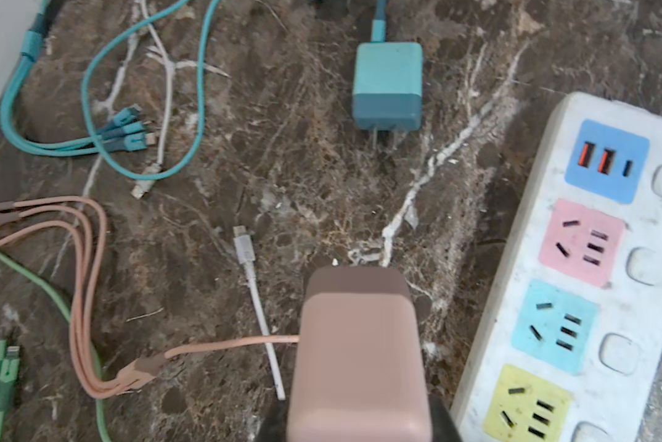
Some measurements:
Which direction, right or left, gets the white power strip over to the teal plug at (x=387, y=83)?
left

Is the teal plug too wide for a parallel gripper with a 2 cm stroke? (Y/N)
Y

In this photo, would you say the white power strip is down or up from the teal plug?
down

